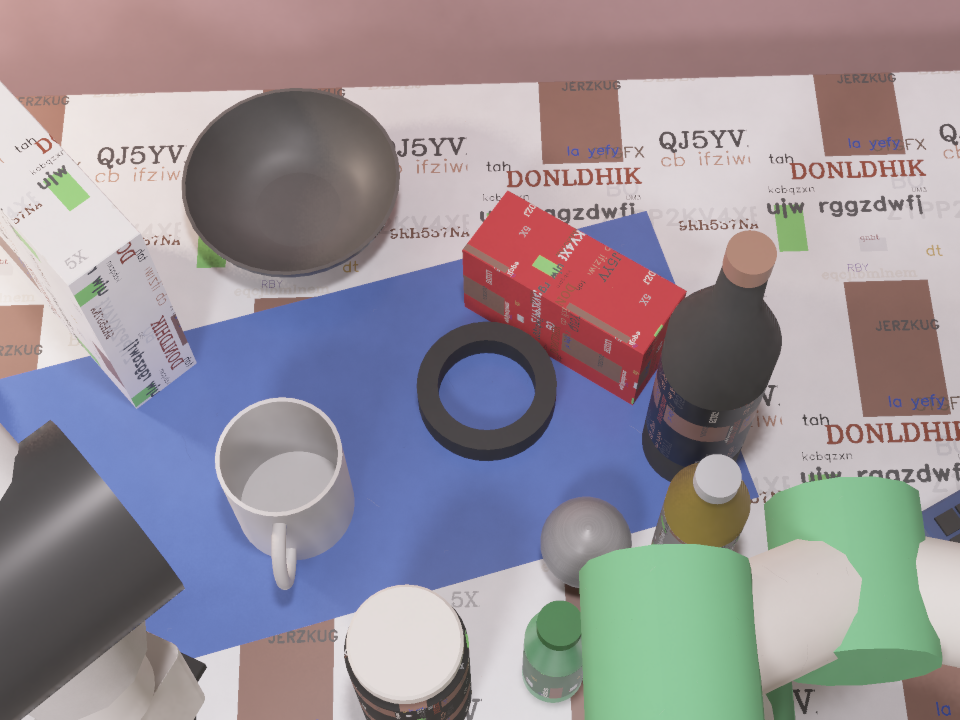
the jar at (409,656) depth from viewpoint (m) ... 0.932
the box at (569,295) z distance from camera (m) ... 1.101
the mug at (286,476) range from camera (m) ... 1.140
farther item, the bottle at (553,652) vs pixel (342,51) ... pixel (342,51)
